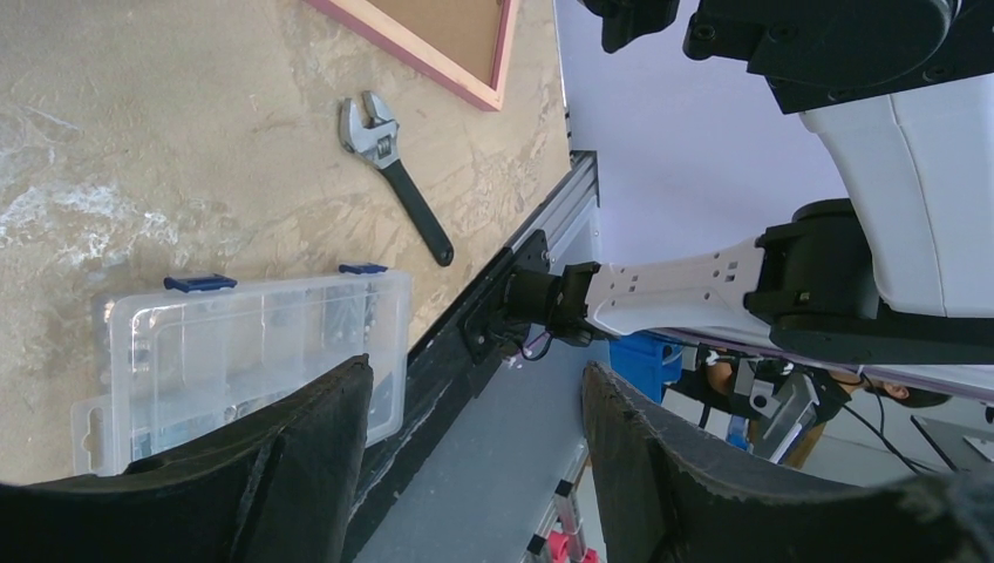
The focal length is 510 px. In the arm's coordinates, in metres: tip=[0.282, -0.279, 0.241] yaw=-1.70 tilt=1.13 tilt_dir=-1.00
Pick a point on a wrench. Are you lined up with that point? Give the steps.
Wrench: pixel (370, 141)
Going straight down, the gripper lands at: (121, 278)
Error right in the picture ≈ 0.170 m
Error up in the picture ≈ 0.078 m
Picture right, in the arm's axes = (cos(yaw), sin(yaw)) = (cos(-1.70), sin(-1.70)) = (-0.129, -0.992)
Picture up, in the arm's axes = (-sin(yaw), cos(yaw)) = (0.992, -0.129)
Move = error right × picture right + error up × picture up = 0.170 × (-0.129, -0.992) + 0.078 × (0.992, -0.129) = (0.055, -0.179) m
Goal = tip + move = (0.282, -0.279) + (0.055, -0.179) = (0.337, -0.458) m
Length of the move = √(0.055² + (-0.179)²) = 0.187 m
Lined up (within 0.02 m)? 0.187 ≥ 0.02, so no
